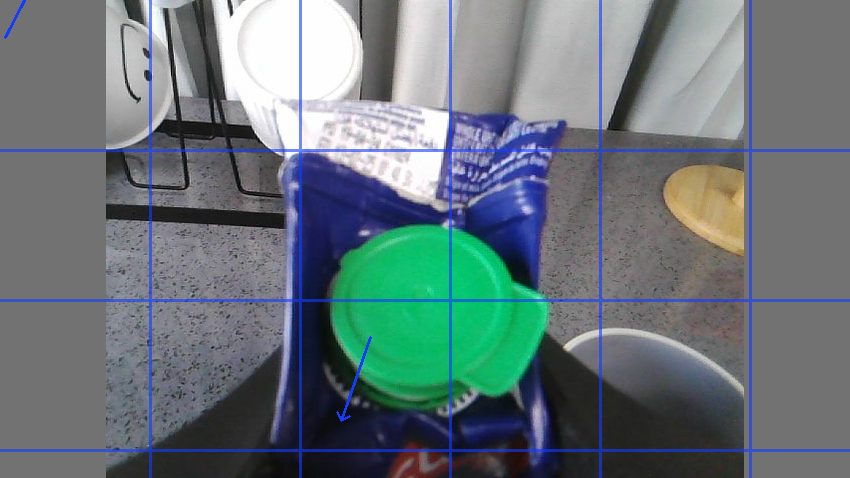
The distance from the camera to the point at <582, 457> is seven centimetres.
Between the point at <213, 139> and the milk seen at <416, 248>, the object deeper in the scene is the point at <213, 139>.
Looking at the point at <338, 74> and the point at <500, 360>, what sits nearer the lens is the point at <500, 360>.
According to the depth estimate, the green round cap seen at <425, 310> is eight centimetres from the camera.
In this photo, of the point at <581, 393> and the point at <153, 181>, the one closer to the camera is the point at <581, 393>.
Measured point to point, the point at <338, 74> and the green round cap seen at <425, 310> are twenty-two centimetres apart.
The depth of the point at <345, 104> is nine centimetres.
